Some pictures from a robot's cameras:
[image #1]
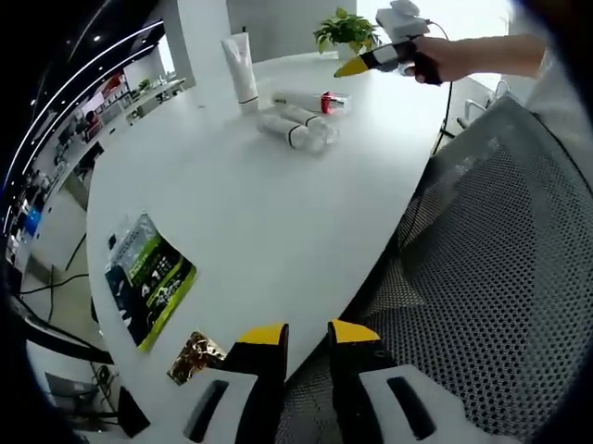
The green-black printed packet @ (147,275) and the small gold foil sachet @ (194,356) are 11 cm apart.
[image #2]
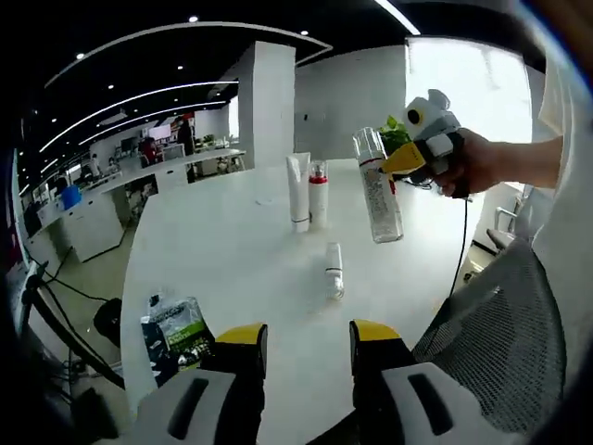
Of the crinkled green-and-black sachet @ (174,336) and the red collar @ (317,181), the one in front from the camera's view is the crinkled green-and-black sachet.
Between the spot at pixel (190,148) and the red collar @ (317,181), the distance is 383 cm.
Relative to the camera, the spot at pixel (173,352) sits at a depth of 19 cm.
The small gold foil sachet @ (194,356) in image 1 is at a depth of 12 cm.
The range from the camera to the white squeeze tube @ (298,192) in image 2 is 42 cm.
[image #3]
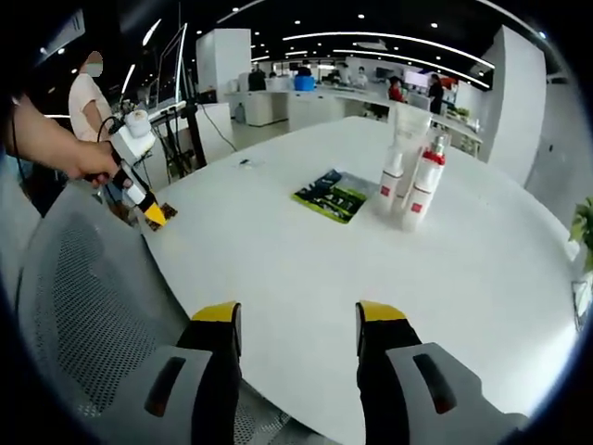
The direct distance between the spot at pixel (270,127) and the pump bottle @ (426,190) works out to 364 cm.
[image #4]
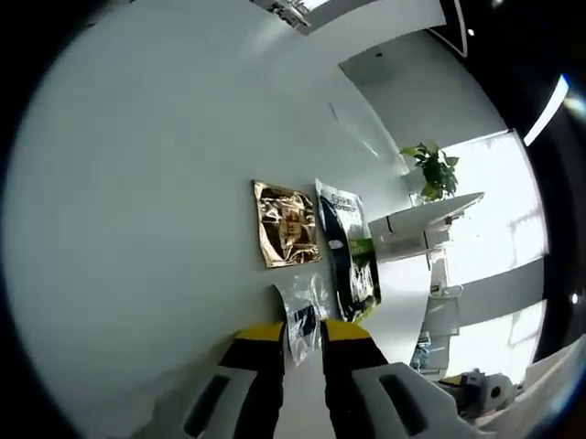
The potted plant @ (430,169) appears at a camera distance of 86 cm.
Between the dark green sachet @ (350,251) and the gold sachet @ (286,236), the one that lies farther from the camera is the dark green sachet.
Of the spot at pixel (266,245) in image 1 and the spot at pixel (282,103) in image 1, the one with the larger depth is the spot at pixel (282,103) in image 1.
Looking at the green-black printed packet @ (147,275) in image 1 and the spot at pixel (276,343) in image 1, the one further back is the green-black printed packet @ (147,275) in image 1.
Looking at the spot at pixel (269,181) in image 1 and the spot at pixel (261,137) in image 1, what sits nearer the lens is the spot at pixel (269,181) in image 1.
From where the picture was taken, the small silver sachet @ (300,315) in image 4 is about 14 cm away.
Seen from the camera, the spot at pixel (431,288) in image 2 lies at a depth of 29 cm.
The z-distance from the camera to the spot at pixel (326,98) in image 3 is 235 cm.
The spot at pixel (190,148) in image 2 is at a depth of 308 cm.
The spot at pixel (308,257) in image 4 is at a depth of 16 cm.
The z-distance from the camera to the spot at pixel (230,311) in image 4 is 10 cm.
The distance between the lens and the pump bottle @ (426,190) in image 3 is 23 cm.
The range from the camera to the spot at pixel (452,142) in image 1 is 22 cm.
